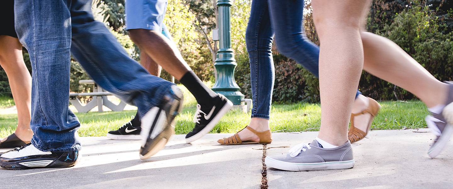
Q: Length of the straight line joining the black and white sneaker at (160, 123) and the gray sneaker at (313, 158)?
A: 0.49 m
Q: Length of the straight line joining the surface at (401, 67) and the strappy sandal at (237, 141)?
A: 0.76 m
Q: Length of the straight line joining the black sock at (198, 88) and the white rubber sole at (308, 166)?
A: 0.60 m
